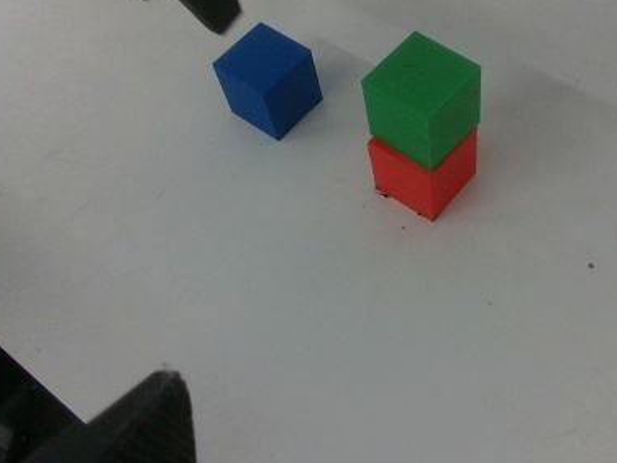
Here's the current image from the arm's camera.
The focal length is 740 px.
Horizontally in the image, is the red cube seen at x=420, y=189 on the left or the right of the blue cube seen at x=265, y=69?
Right.
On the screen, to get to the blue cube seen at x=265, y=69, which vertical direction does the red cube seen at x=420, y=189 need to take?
Up.
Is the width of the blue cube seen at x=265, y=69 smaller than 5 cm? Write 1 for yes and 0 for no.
0
